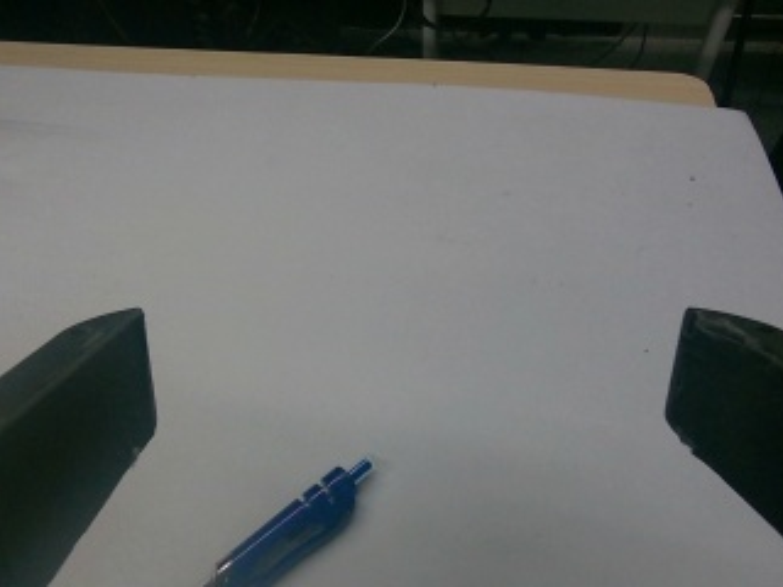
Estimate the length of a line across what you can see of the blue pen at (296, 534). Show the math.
Real span ≈ 1.7 cm
Opposite edges: (279, 512), (311, 552)
Span in pixels = √((311 − 279)² + (552 − 512)²) = 51 px
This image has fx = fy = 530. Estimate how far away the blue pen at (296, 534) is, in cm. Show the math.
Distance = focal length × real span / span in pixels = 530 × 1.7 / 51 = 17.7 cm
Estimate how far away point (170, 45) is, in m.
1.53
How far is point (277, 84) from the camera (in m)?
0.41
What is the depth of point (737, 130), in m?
0.32
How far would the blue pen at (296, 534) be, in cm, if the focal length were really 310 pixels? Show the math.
Distance = focal length × real span / span in pixels = 310 × 1.7 / 51 = 10.3 cm
